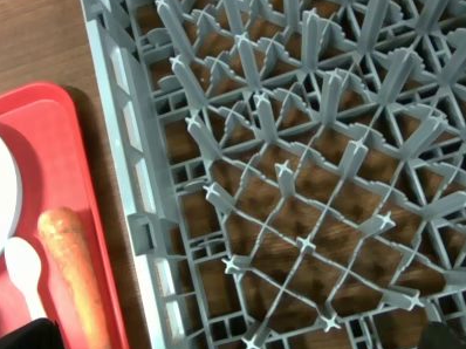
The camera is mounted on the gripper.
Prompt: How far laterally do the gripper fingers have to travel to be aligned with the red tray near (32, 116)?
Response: 22.2 centimeters to the left

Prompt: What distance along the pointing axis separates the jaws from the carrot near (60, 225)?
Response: 22.6 centimeters

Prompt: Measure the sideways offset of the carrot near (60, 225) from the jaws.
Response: 16.0 centimeters to the left

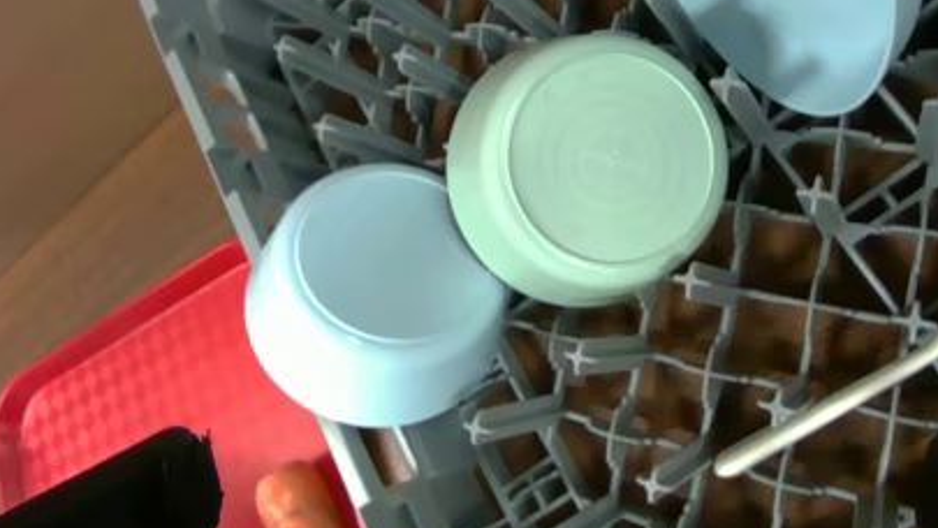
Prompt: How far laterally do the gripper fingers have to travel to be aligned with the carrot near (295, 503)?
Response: 14.2 centimeters to the left

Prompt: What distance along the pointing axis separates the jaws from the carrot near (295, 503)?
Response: 21.7 centimeters

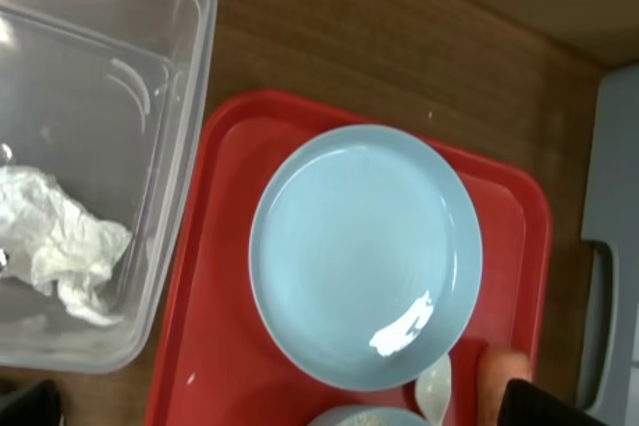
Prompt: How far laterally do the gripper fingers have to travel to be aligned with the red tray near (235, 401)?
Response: 3.2 centimeters to the left

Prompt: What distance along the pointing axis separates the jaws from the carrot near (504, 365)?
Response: 19.2 centimeters

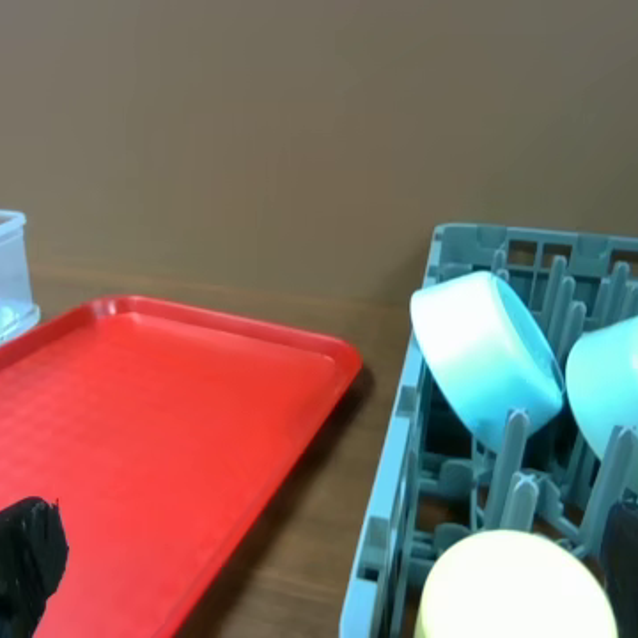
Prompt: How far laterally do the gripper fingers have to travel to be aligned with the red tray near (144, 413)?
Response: 14.3 centimeters to the left

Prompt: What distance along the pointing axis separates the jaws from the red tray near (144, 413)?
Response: 29.5 centimeters

